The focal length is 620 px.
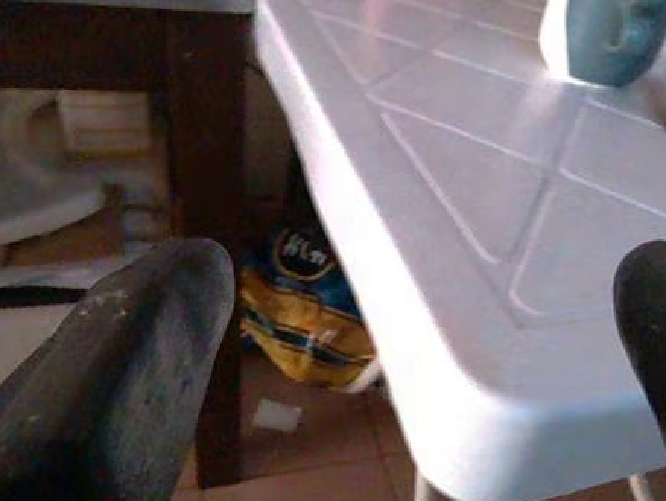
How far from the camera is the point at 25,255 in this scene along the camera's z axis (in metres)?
0.886

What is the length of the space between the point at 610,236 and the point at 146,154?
93.7cm

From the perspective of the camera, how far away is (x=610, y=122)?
315 millimetres

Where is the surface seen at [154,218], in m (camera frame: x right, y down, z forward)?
(-0.269, -0.049, 0.965)

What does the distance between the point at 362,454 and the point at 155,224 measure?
1.516 feet

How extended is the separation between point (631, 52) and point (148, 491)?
13.96 inches

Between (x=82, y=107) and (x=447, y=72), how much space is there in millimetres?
791

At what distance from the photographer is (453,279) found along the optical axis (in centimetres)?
19.2

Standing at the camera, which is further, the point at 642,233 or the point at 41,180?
the point at 41,180

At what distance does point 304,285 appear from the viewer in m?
0.982

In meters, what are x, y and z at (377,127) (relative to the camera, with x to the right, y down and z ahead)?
(0.020, -0.055, 0.274)

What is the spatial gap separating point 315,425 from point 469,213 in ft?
2.586

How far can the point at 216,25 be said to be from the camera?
19.84 inches

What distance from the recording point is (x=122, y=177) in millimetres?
1007

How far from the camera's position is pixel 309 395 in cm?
100.0

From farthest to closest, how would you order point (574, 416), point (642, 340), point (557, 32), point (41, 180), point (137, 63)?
1. point (41, 180)
2. point (137, 63)
3. point (557, 32)
4. point (574, 416)
5. point (642, 340)

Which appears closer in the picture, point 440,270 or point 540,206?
point 440,270

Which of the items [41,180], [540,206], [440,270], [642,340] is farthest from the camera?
[41,180]

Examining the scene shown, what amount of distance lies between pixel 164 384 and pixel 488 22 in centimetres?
43.2

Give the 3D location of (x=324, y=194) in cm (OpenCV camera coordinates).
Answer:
(-0.3, -2.4, 26.8)

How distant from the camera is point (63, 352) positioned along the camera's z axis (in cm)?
6.9

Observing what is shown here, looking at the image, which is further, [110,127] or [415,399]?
[110,127]

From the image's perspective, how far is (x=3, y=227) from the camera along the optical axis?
0.871 meters
